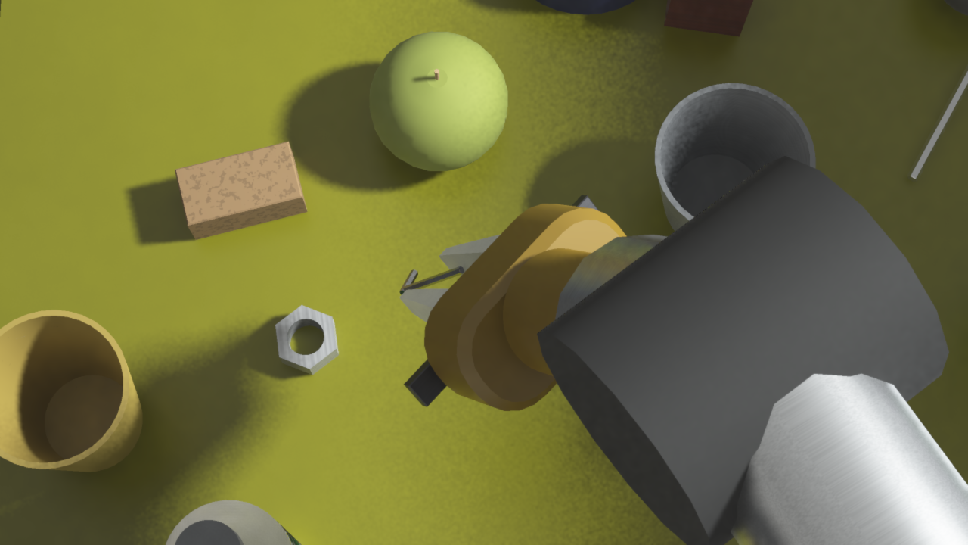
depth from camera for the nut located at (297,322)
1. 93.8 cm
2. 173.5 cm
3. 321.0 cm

1. 93.8 cm

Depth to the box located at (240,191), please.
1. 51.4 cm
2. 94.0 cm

2. 94.0 cm

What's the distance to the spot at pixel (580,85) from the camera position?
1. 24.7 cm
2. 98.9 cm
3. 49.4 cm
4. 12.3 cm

2. 98.9 cm

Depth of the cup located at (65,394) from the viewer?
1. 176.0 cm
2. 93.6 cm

2. 93.6 cm

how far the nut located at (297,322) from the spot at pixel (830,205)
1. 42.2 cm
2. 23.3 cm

1. 42.2 cm

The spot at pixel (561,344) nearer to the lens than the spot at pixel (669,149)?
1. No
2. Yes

2. Yes

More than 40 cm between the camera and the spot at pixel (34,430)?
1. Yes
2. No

1. Yes

